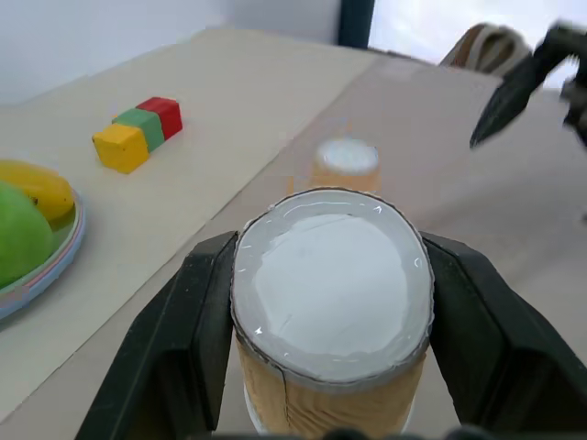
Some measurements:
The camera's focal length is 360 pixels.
The spot at x=367, y=405 to the spot at x=348, y=223, how far?
A. 2.1 centimetres
B. 4.3 centimetres
C. 1.1 centimetres
D. 0.5 centimetres
=> B.
Is the spot at x=176, y=128 further away from the camera than the spot at x=348, y=223?
A. Yes
B. No
=> A.
Let me know the depth of the spot at x=279, y=302.
A. 11.9 centimetres
B. 8.0 centimetres
C. 5.4 centimetres
D. 3.7 centimetres
=> B.
